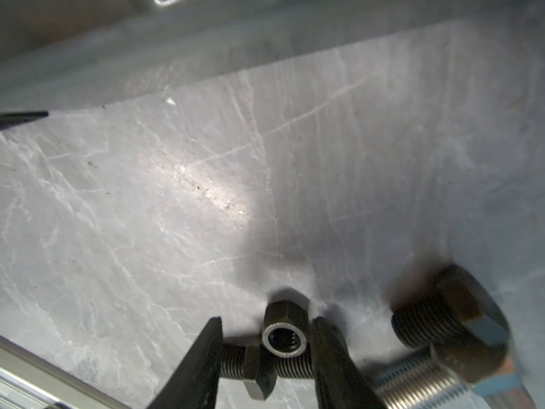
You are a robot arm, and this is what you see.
Measure how far the black nut @ (285,338) and the silver screw @ (417,384) are from each other. Measure in millimetres.
Answer:
59
Measure how far the point at (162,121) and the point at (238,281) are from each other. Measure in millimetres.
Answer:
74
Measure how far the point at (79,267) and the point at (517,276) are from each other. Measure in millimetres.
Answer:
203
Measure how far the point at (260,345) and the point at (252,262) are from each other. Measure in millimetres.
Answer:
38
From this vantage point, how far off is the silver screw @ (417,384)? Measure in millimetres.
Answer:
102
Let me know the depth of the black nut @ (285,338). Measure in millimetres.
Answer:
109
Has the point at (317,147) got more than 100 mm of space between it and the camera? Yes or no?
Answer:
No
The point at (79,267) — depth? Measure in millimetres.
Answer:
124
